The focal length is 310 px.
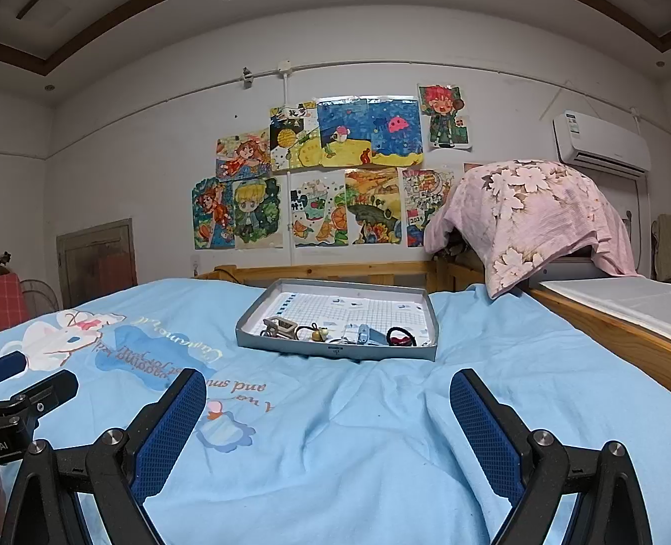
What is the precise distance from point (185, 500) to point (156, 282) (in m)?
0.686

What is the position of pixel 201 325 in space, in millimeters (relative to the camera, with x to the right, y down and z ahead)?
(-260, 101, 551)

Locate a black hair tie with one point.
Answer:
(401, 335)

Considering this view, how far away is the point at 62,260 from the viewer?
66.41 inches

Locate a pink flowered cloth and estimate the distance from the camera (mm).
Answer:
(533, 213), 620 mm

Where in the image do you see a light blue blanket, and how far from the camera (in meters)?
(373, 472), 0.206 meters

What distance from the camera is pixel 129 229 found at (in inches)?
62.34

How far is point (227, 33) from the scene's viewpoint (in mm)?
1379

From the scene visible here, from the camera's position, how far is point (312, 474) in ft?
0.676

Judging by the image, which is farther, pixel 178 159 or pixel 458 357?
pixel 178 159

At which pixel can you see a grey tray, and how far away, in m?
(337, 348), 0.483 m

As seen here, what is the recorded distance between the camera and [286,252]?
150.6cm

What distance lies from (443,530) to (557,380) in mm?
212

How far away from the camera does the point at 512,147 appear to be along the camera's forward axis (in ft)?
4.354

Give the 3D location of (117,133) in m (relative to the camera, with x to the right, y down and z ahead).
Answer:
(-1.442, -0.957, 1.520)

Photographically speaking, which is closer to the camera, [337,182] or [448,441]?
[448,441]

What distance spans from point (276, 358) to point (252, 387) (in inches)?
4.20

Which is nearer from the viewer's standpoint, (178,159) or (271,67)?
(271,67)

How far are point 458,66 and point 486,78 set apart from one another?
0.167 m

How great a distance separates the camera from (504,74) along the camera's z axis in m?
1.270

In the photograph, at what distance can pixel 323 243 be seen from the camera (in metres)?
1.483
